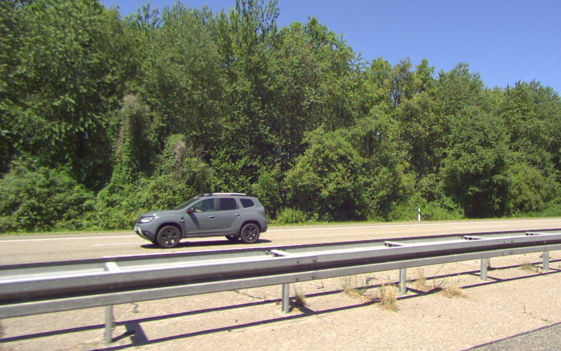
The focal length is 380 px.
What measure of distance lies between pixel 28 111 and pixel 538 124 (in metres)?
53.6

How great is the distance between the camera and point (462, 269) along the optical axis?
737cm

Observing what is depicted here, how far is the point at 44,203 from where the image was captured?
22.6 m

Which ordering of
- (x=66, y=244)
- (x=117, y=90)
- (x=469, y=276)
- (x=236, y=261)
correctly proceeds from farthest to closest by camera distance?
(x=117, y=90) > (x=66, y=244) > (x=469, y=276) > (x=236, y=261)

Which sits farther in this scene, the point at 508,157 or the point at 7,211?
the point at 508,157

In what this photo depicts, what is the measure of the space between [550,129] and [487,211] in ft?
67.8

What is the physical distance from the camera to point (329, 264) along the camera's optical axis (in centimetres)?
469

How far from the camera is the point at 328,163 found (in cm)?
3163

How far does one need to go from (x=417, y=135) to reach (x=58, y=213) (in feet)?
106

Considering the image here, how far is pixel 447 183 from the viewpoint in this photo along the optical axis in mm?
42120

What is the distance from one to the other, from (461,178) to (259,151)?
22795 millimetres

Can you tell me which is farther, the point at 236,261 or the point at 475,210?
the point at 475,210

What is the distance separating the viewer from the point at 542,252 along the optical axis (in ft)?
24.6

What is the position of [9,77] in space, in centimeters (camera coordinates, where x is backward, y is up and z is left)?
(-2452, 569, 1650)

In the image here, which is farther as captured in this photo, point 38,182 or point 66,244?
point 38,182

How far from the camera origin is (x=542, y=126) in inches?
1807

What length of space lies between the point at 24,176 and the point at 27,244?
39.0ft

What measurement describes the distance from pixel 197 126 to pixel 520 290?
85.9 ft

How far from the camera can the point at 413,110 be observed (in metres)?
39.9

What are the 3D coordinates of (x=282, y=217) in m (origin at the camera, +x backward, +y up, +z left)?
(-13.73, -1.45, -0.07)

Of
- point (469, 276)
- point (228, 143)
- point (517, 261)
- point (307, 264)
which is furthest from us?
point (228, 143)

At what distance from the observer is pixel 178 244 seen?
12.2 meters

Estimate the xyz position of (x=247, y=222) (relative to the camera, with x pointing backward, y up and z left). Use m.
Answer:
(-13.00, -1.53, 1.11)
